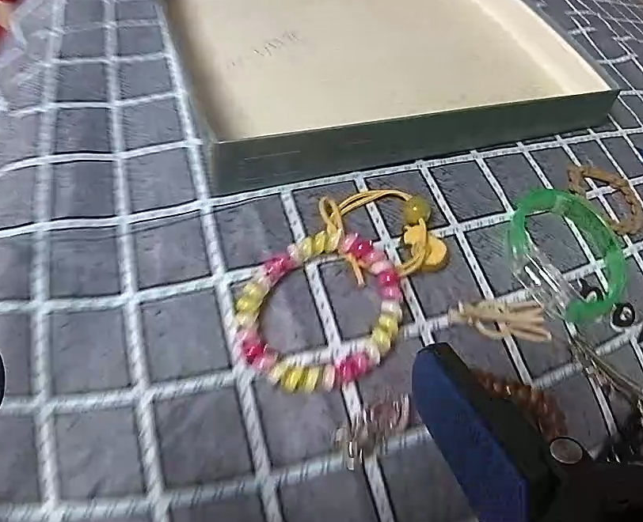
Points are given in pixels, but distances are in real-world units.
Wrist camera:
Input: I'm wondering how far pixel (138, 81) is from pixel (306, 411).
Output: 21.3 centimetres
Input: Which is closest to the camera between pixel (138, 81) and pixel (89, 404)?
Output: Pixel (89, 404)
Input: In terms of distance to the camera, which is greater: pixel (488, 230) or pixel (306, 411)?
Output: Pixel (488, 230)
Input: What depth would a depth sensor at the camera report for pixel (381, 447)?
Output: 17.7 centimetres
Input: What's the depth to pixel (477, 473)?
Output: 8.5 centimetres
